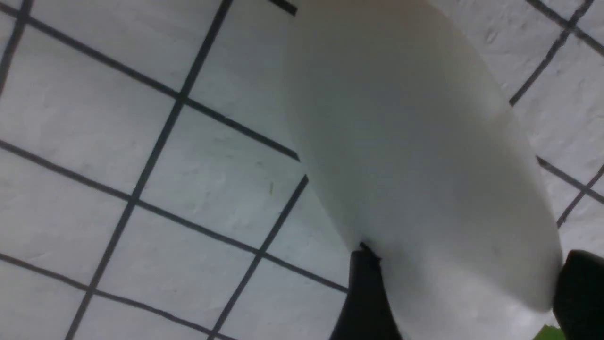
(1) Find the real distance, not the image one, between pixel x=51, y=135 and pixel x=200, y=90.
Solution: 0.048 m
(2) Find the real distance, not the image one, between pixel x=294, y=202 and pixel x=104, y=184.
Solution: 0.063 m
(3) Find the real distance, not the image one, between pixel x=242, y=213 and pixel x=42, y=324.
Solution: 0.086 m
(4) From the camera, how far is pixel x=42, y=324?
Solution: 0.157 m
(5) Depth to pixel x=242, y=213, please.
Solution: 0.149 m
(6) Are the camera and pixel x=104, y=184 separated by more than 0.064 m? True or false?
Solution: true
